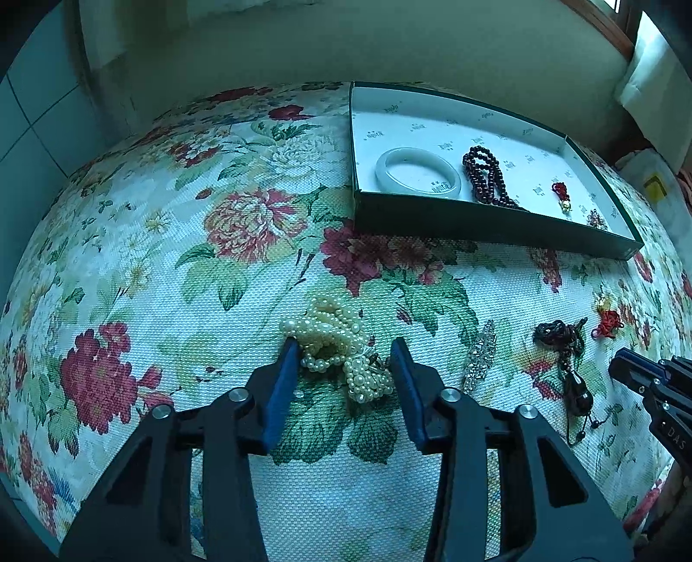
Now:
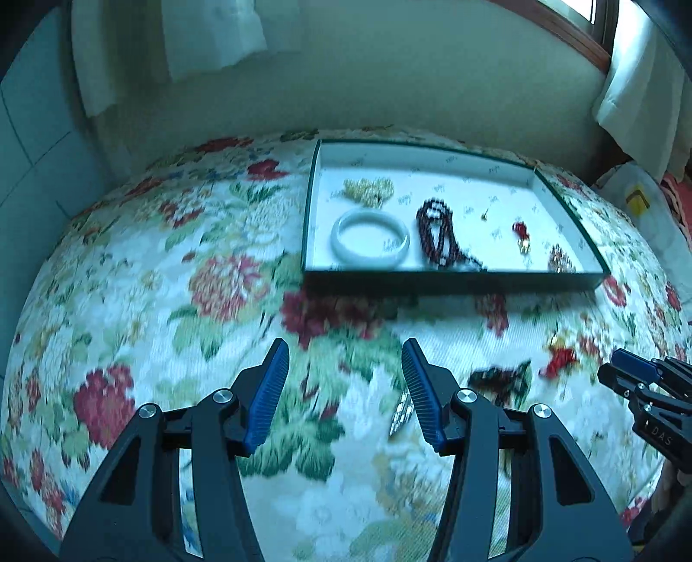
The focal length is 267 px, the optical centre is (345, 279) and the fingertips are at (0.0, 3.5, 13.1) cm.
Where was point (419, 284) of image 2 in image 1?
[481, 225]
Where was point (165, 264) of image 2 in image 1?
[175, 203]
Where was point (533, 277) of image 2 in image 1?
[581, 233]
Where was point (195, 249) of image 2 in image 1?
[212, 185]
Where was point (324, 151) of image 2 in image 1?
[358, 93]
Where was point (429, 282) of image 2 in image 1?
[489, 223]
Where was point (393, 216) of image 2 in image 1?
[440, 158]
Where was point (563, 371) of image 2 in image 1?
[610, 335]
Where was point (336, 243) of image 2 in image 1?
[385, 176]
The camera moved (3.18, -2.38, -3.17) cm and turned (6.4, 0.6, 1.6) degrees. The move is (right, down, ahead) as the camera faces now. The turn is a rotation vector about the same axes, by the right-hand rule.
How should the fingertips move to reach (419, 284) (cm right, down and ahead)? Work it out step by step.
Match in image 1: (481, 225)
Lens distortion: too large to triangulate
Depth by eye ~ 19.1 cm
Right of the camera = (x - centre x) * depth / focal length = (419 - 345) * 19.1 / 267 = 5.3 cm
Down from the camera = (y - centre y) * depth / focal length = (284 - 279) * 19.1 / 267 = 0.4 cm
From the fingertips = (right, down, depth) - fingertips = (5.3, 0.4, 19.1) - (0.0, 3.5, 13.1) = (5.3, -3.1, 6.0) cm
Between the fingers? no
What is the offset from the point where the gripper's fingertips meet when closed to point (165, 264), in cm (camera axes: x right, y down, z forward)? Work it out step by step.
Match in image 1: (175, 203)
Lens distortion: too large to triangulate
Depth by eye ~ 21.8 cm
Right of the camera ~ -17.6 cm
Down from the camera ~ -1.5 cm
From the fingertips = (right, down, depth) - fingertips = (-17.6, -1.5, 21.8) - (0.0, 3.5, 13.1) = (-17.6, -5.0, 8.7) cm
Between the fingers? no
